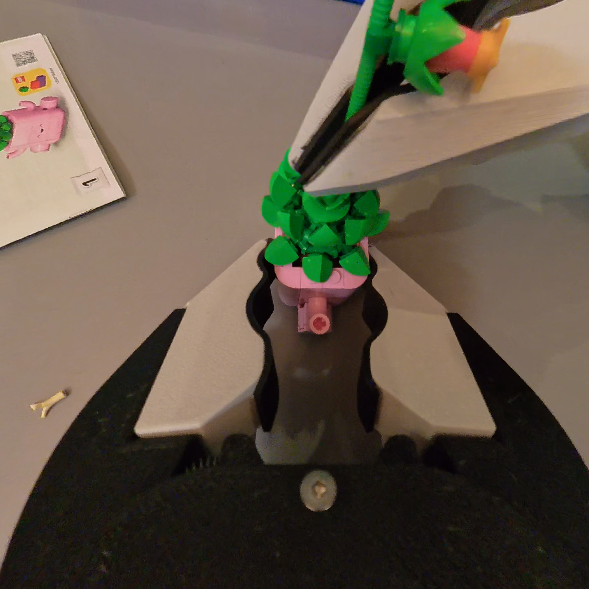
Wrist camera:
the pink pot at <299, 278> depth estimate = 4.6 inches
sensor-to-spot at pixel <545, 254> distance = 6.9 inches
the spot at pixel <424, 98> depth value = 2.3 inches
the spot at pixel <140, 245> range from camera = 6.6 inches
